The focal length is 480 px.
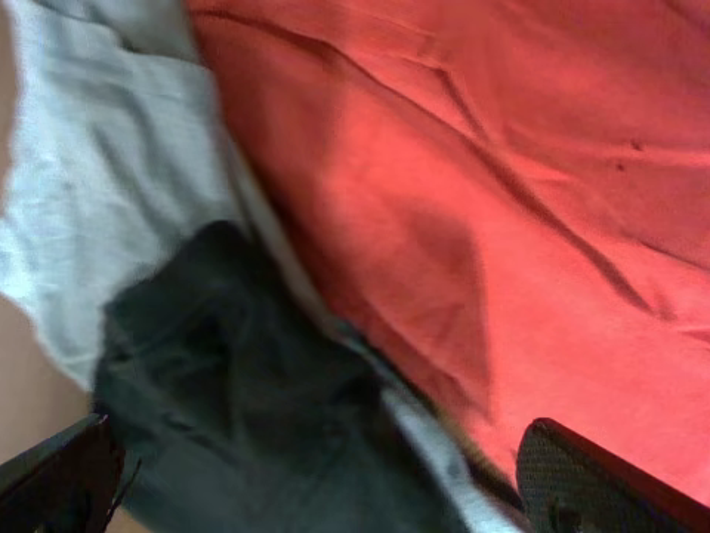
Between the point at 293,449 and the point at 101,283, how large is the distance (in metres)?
0.165

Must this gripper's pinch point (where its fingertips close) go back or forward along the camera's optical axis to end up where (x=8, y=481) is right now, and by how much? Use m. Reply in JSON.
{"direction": "back", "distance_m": 0.033}

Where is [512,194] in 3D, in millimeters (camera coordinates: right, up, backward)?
(50, 23, -158)

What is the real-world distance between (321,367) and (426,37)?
4.65 inches

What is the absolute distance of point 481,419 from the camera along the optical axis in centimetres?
16.8

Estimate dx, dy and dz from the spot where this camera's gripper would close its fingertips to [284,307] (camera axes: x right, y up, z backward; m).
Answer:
(-0.017, 0.020, -0.074)

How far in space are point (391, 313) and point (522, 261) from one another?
0.155ft

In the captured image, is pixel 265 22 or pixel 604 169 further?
pixel 265 22

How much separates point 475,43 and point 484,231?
6.1 centimetres

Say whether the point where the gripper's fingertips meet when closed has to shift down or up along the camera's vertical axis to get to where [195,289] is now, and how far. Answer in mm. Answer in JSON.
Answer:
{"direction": "up", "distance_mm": 26}

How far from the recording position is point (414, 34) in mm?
166

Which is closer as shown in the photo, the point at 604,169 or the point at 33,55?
the point at 604,169

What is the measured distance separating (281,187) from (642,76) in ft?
0.402

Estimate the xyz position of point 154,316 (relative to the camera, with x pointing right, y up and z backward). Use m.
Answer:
(-0.076, -0.019, -0.176)

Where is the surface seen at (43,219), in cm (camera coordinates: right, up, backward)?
(-19.0, 2.8, -27.7)

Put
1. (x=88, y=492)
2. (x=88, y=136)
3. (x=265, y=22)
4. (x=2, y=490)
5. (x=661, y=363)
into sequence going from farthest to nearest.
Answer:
(x=88, y=136) → (x=265, y=22) → (x=661, y=363) → (x=88, y=492) → (x=2, y=490)

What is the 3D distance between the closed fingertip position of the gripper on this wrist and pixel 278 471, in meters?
0.090

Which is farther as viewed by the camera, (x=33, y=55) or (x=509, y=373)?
(x=33, y=55)

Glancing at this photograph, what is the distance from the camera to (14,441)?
1.069 ft

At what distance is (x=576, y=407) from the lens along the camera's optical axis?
6.16 inches

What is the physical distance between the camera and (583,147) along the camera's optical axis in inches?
5.83

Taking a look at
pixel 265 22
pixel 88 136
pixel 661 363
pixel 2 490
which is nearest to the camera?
pixel 2 490

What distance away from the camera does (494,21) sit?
0.155 meters

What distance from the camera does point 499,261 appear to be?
16.0 centimetres

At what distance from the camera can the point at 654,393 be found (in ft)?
0.486

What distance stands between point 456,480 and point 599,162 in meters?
0.113

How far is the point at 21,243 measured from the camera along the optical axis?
0.287 meters
